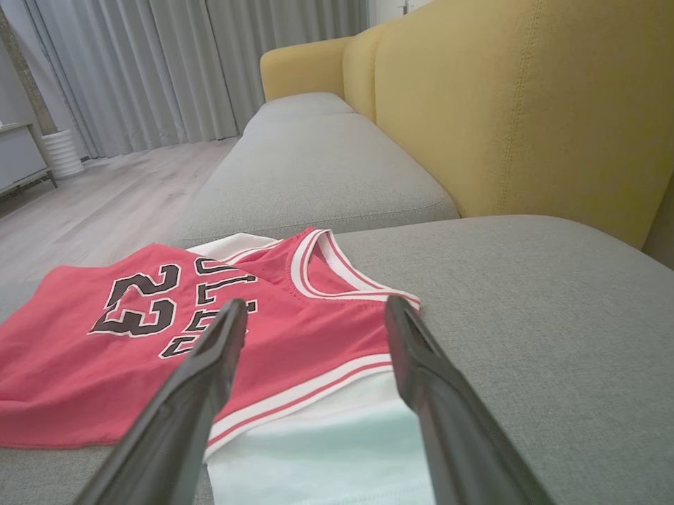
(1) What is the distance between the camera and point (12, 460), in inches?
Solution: 8 in
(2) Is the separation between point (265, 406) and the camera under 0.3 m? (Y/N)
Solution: Y
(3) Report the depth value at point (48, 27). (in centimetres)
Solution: 299 cm
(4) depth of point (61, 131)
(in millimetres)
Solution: 2749 mm
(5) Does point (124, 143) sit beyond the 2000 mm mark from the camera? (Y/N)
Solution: Y
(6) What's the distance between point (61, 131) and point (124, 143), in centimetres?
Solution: 79 cm
